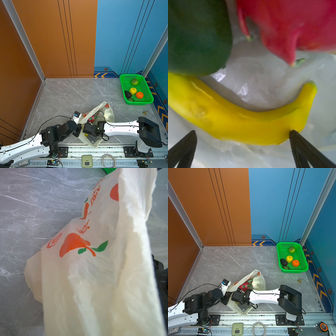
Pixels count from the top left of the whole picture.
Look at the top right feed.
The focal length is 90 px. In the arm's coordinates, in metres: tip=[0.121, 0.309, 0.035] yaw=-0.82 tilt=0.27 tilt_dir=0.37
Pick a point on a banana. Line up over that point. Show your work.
Banana: at (243, 120)
Spot straight below the gripper: (242, 133)
Gap right in the image ≈ 0.000 m
Gap up in the image ≈ 0.012 m
Image right, in the arm's axes = (cos(yaw), sin(yaw)) = (cos(-0.82), sin(-0.82)) = (0.682, -0.731)
Image up, in the arm's axes = (-sin(yaw), cos(yaw)) = (0.731, 0.682)
Move = gap right × image right + gap up × image up = 0.000 × (0.682, -0.731) + 0.012 × (0.731, 0.682) = (0.009, 0.008) m
Goal = tip + move = (0.121, 0.309) + (0.009, 0.008) = (0.130, 0.317) m
Distance to move = √(0.009² + 0.008²) = 0.012 m
Lined up before moving (within 0.02 m)? 0.012 < 0.02, so yes
